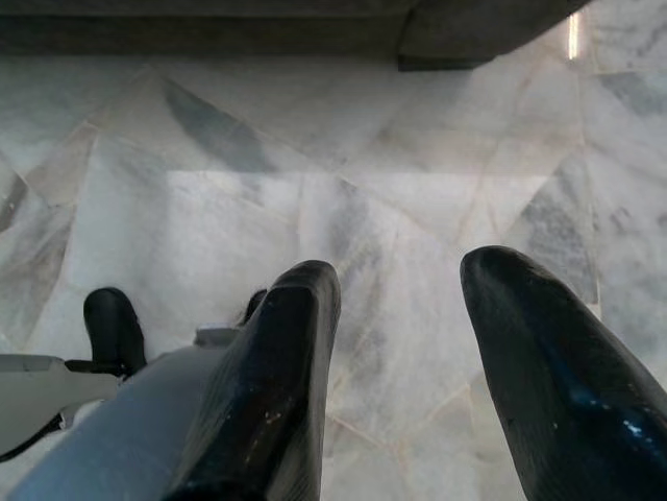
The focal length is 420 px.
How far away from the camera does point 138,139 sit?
63.1 cm

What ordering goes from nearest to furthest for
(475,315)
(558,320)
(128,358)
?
(558,320) → (475,315) → (128,358)

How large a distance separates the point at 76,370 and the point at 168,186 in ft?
0.94

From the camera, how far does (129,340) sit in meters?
0.60

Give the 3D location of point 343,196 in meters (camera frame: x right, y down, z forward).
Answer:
(0.016, -0.069, 0.647)

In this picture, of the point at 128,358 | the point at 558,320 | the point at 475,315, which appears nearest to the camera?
the point at 558,320

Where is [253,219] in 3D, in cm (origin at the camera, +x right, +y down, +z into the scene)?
(-12.0, -3.3, 63.7)

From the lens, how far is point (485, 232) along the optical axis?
2.163 feet

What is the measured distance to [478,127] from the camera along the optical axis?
0.66m

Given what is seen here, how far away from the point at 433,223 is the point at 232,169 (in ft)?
1.04

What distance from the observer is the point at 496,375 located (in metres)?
0.08

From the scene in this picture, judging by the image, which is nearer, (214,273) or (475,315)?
(475,315)

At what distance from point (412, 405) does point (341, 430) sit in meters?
0.12

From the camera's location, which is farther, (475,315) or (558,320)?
(475,315)

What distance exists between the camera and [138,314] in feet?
2.08

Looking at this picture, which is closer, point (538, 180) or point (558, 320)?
point (558, 320)

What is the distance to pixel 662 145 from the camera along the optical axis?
0.68m

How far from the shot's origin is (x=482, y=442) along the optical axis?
2.138 feet

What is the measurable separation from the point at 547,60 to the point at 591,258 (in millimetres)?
324

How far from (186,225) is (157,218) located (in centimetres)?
4.2

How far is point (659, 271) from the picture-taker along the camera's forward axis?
675mm

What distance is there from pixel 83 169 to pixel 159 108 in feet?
0.48

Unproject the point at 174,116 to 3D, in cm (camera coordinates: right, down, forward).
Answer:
(-23.9, -18.8, 63.4)
